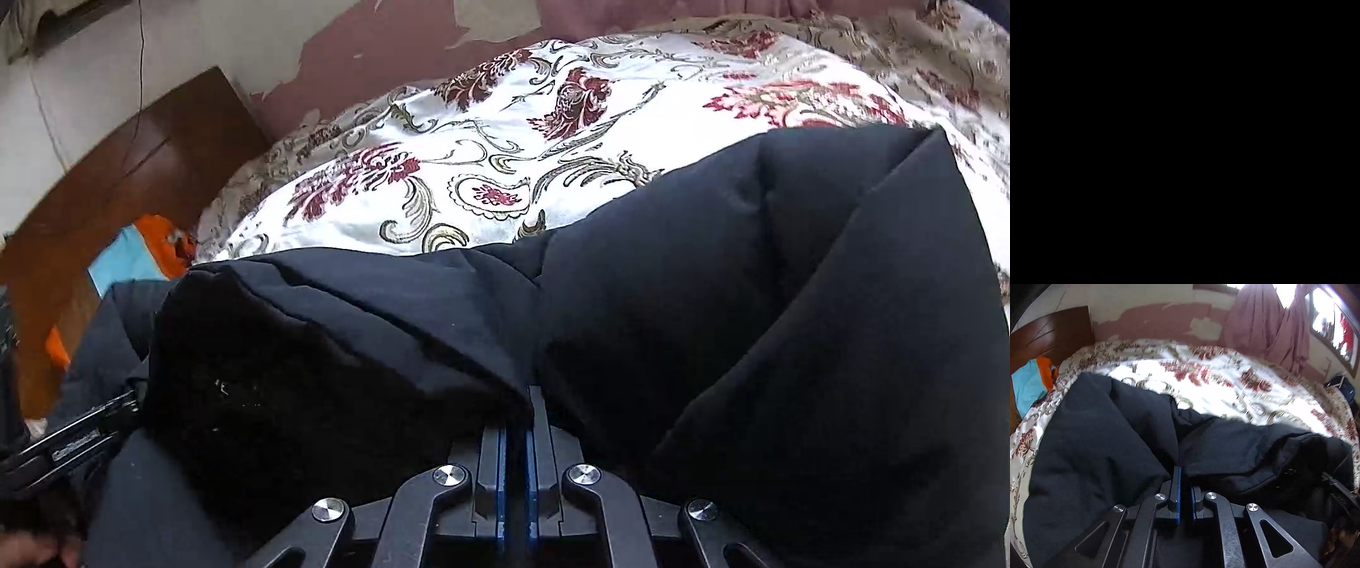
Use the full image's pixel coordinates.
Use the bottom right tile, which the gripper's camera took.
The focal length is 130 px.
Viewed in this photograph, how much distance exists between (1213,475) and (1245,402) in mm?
268

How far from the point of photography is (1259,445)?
120mm

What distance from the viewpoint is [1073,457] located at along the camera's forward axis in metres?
0.08

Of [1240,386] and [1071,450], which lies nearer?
[1071,450]

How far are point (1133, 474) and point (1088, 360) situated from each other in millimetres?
918

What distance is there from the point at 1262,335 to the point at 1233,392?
0.73 metres

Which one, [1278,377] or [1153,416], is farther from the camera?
[1278,377]

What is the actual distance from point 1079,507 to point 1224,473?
12.1cm

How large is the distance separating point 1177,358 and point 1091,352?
68.4 cm

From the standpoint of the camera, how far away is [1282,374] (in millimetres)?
565

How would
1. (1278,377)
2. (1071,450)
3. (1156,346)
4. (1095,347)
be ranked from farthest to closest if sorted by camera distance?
(1095,347) → (1156,346) → (1278,377) → (1071,450)

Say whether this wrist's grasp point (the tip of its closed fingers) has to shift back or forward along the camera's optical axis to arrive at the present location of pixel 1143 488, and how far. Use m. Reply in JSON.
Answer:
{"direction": "back", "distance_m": 0.027}

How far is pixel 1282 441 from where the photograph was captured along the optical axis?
108mm

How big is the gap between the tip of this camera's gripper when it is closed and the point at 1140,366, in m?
0.30

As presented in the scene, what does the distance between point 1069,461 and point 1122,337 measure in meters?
1.20

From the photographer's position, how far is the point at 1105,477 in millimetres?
92

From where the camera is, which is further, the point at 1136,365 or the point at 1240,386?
the point at 1240,386

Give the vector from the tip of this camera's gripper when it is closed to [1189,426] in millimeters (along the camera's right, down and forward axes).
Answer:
(7, -45, 15)

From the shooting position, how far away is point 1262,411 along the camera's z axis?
304 mm

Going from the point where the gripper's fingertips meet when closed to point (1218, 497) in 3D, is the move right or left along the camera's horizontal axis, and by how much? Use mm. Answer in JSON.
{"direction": "right", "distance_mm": 23}

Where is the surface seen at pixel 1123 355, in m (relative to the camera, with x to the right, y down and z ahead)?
(-0.309, -0.420, 0.557)

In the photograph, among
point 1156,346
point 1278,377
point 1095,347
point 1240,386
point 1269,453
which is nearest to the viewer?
point 1269,453

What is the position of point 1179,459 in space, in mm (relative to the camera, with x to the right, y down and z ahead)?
(-3, 22, 126)

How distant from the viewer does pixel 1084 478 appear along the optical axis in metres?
0.08

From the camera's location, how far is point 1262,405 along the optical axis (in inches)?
12.68

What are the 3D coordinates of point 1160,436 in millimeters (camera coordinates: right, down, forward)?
(-21, 0, 126)

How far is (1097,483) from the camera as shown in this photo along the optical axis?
0.289ft
